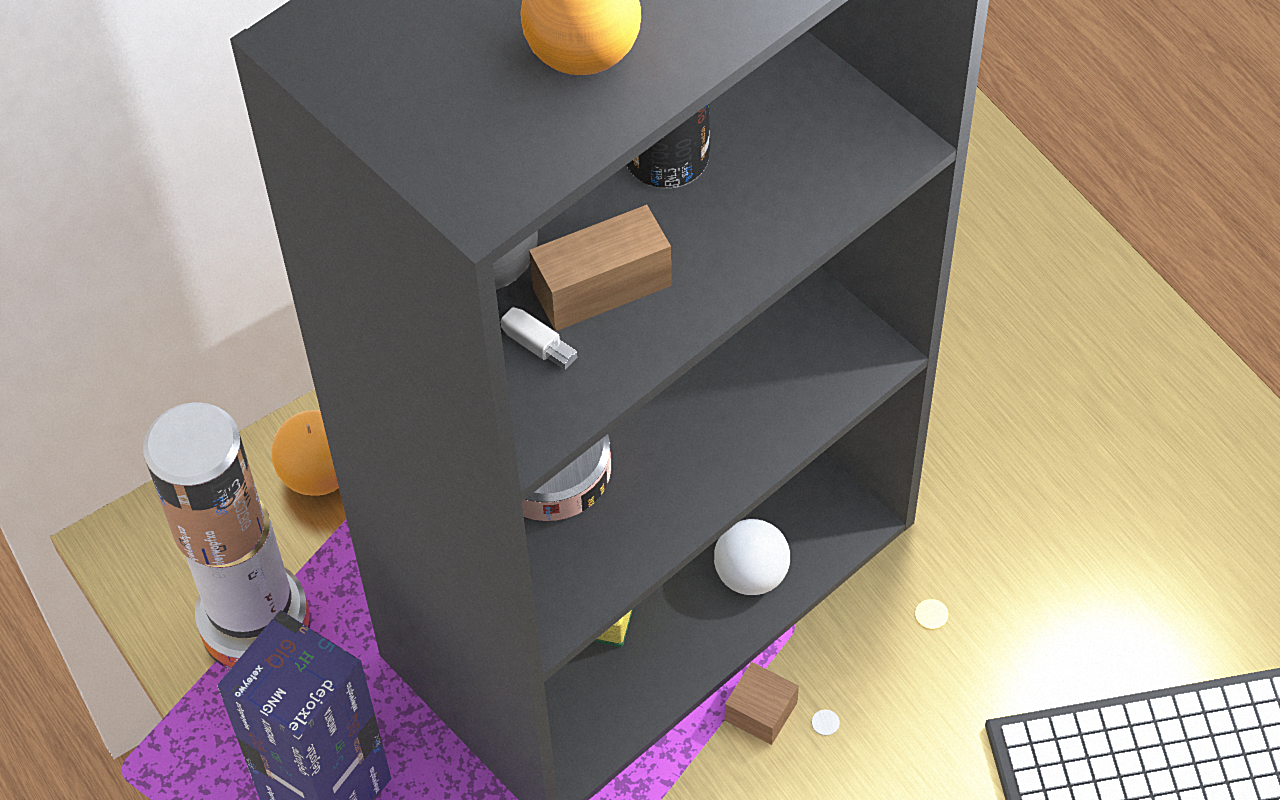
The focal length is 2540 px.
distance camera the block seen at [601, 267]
1.49 m.
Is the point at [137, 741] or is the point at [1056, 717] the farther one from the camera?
The point at [137, 741].
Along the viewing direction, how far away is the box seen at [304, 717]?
1.70 m.
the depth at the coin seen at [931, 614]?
1.96 m.
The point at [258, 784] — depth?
1.85 m.
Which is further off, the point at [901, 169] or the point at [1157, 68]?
The point at [1157, 68].
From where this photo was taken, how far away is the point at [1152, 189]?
3.20 m.
